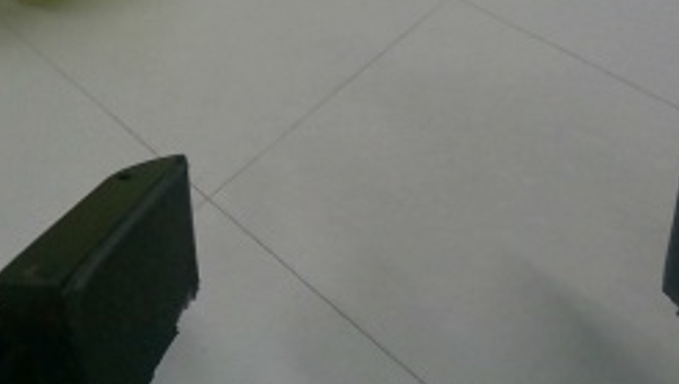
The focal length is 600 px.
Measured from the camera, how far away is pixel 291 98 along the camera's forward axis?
6.15 inches

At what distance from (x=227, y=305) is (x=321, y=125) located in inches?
1.97

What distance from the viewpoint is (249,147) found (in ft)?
0.486

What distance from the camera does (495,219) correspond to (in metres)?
0.132

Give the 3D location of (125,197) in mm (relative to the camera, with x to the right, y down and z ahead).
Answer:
(-29, 1, 83)

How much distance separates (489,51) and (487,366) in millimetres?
85

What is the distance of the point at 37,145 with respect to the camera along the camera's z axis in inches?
6.06

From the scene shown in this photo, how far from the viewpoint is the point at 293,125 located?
0.496 ft

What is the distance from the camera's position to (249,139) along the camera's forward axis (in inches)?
5.89

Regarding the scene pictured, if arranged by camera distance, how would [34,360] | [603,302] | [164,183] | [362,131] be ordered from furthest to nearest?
[362,131]
[603,302]
[164,183]
[34,360]

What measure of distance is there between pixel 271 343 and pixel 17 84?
0.346 feet

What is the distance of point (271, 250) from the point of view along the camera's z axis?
132 millimetres

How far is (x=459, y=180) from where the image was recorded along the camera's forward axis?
0.453ft

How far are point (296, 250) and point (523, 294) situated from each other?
49 millimetres

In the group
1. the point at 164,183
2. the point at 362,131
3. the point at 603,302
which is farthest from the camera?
the point at 362,131

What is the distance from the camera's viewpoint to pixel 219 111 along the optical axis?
0.155 m

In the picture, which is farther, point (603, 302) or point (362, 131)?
point (362, 131)

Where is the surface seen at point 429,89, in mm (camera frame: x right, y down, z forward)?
(24, -27, 154)

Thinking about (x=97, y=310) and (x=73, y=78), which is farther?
(x=73, y=78)

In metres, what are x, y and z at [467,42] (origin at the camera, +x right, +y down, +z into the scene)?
(0.036, -0.041, 0.162)

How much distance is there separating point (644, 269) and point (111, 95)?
0.137 metres

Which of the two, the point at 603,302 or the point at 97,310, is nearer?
the point at 97,310
